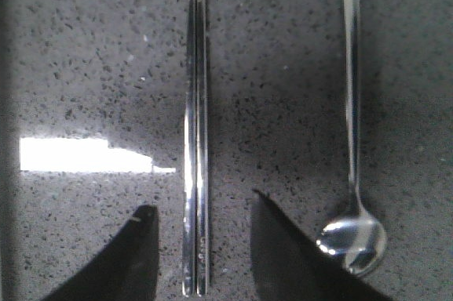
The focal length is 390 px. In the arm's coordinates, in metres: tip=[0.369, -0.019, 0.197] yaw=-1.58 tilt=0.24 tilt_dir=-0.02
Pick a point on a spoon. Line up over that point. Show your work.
Spoon: pixel (354, 237)
Spot straight below the gripper: (207, 171)
Gap right in the image ≈ 0.076 m
Gap up in the image ≈ -0.038 m
Image right, in the arm's axes = (cos(yaw), sin(yaw)) = (cos(-1.58), sin(-1.58)) = (-0.009, -1.000)
Image up, in the arm's axes = (-sin(yaw), cos(yaw)) = (1.000, -0.009)
Move = gap right × image right + gap up × image up = 0.076 × (-0.009, -1.000) + (-0.038) × (1.000, -0.009) = (-0.039, -0.076) m
New position = tip + move = (0.369, -0.019) + (-0.039, -0.076) = (0.330, -0.095) m
Length of the move = √((-0.039)² + (-0.076)²) = 0.085 m
Lined up before moving (within 0.02 m)? 0.085 ≥ 0.02, so no
